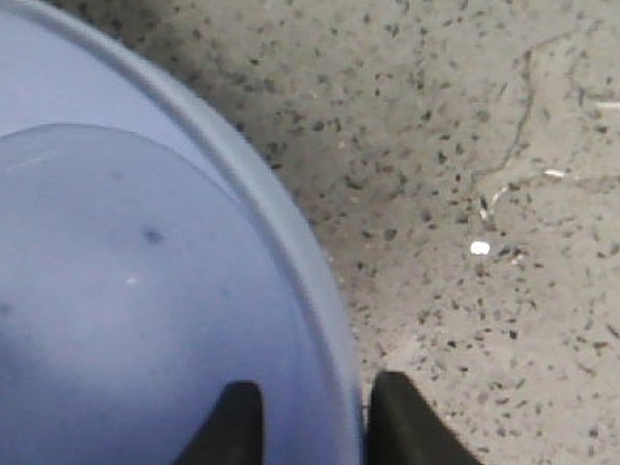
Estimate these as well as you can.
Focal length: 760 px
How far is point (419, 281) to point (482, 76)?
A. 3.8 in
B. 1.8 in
B. 1.8 in
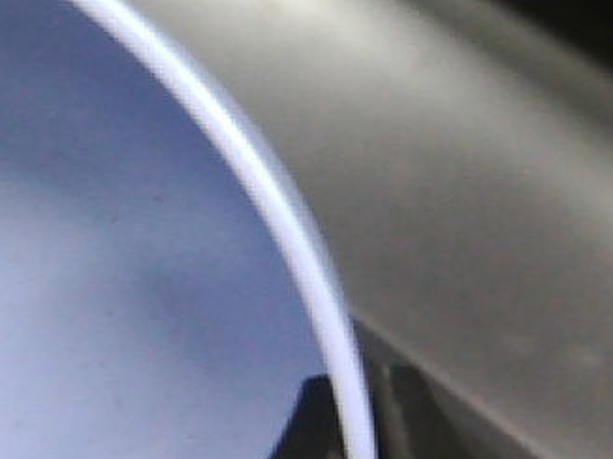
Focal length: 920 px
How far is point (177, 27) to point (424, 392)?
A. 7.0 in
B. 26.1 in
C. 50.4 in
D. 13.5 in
A. 7.0 in
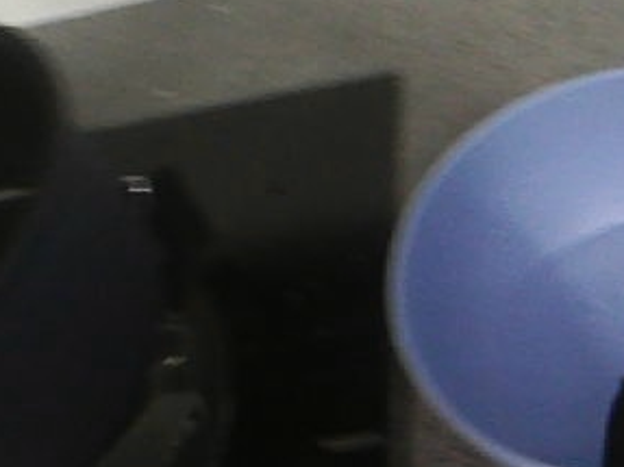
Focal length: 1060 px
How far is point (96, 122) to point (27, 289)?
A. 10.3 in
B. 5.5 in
A. 10.3 in
